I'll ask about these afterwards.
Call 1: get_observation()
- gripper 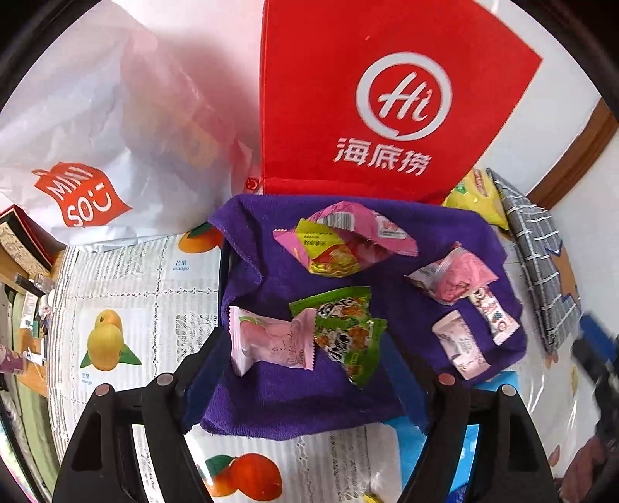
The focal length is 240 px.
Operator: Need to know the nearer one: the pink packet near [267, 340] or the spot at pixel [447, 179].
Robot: The closer one is the pink packet near [267, 340].
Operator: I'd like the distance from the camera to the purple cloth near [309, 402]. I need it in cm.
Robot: I'd say 17.3cm.
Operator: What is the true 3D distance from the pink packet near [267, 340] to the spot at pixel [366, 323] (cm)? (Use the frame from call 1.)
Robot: About 7.0cm, straight-line.
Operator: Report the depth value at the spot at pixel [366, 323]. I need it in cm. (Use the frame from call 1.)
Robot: 15.7cm, roughly.
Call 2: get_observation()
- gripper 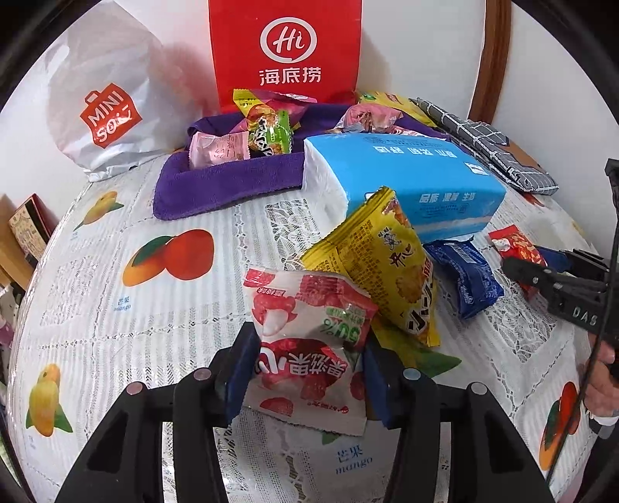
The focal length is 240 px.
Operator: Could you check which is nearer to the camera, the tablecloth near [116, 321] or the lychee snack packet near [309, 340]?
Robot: Looks like the lychee snack packet.
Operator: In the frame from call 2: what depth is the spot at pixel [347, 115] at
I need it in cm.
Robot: It's about 25.9cm away.
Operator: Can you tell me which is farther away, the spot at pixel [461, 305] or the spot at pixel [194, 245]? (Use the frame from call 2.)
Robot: Probably the spot at pixel [194, 245].
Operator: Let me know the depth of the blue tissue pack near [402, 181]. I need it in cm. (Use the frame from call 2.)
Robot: That's 12.2cm.
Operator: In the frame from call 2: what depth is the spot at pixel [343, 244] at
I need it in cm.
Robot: 11.7cm or so.
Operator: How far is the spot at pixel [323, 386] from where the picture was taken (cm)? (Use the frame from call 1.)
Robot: 18.3cm from the camera.
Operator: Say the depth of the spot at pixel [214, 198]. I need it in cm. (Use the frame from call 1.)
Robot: It's about 21.5cm away.
